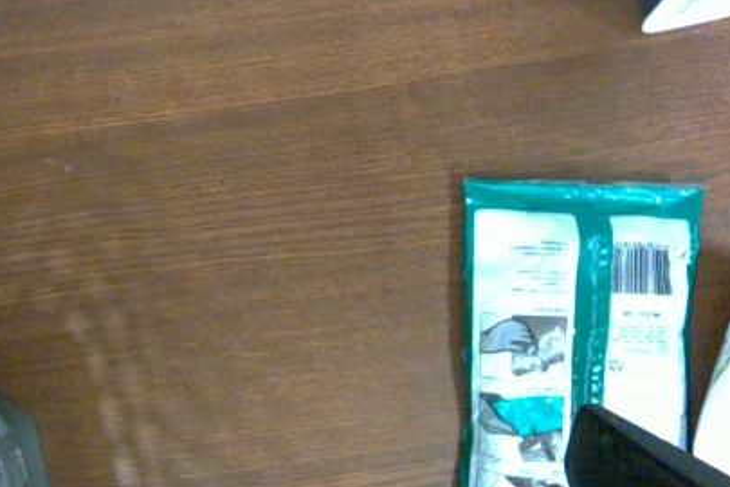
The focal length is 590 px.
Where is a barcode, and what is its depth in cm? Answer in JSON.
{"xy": [638, 258], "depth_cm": 34.5}
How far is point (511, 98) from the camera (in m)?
0.370
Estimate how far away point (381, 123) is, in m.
0.375
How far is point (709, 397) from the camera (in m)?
0.337
